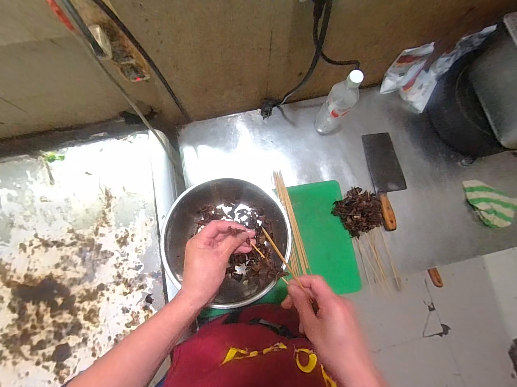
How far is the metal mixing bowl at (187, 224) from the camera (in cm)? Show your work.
Edges: (160, 242), (291, 242)
True span ~ 35.2 cm
Span in the image = 291 - 160 = 131 px
Focal length ~ 220 px
Distance from the camera = focal length * true span / span in the image = 220 * 35.2 / 131 = 59.1 cm
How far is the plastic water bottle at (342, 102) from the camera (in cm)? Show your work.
Edges: (362, 71), (316, 131)
True span ~ 21.0 cm
Span in the image = sqrt((362 - 316)**2 + (131 - 71)**2) = 76 px
Distance from the camera = focal length * true span / span in the image = 220 * 21.0 / 76 = 60.8 cm
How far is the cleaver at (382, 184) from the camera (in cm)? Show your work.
Edges: (370, 134), (396, 229)
True span ~ 31.0 cm
Span in the image = sqrt((396 - 370)**2 + (229 - 134)**2) = 98 px
Distance from the camera = focal length * true span / span in the image = 220 * 31.0 / 98 = 69.6 cm
